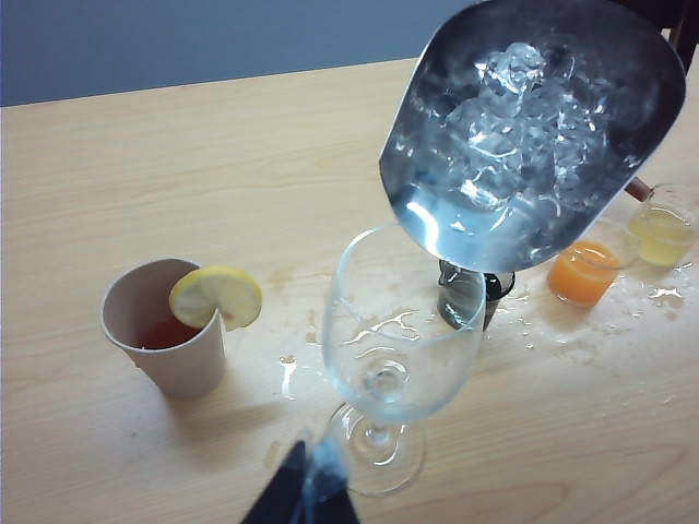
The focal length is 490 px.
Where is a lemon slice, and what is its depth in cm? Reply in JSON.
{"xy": [224, 288], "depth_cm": 32.3}
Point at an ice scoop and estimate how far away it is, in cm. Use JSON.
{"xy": [537, 104], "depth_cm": 23.7}
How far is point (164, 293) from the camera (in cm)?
36.5
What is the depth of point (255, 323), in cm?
42.7
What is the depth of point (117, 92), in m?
0.639
